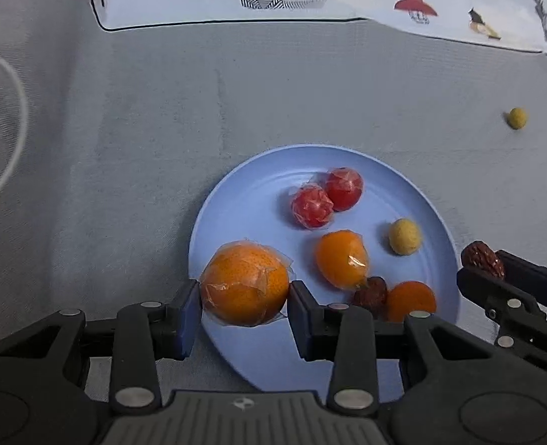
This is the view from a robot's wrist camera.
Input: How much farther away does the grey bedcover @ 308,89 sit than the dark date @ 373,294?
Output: 11.5 centimeters.
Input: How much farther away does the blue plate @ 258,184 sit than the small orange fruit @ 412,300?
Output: 4.2 centimeters.
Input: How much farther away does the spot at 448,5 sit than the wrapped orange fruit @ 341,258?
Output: 24.5 centimeters.
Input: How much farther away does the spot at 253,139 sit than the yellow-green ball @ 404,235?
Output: 4.7 centimeters.
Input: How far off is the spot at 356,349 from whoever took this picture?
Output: 8.2 centimeters.
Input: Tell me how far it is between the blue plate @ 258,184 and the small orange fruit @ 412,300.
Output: 14.0 centimeters.
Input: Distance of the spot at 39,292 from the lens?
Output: 20.2 centimeters.
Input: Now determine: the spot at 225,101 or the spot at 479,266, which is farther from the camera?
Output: The spot at 225,101.
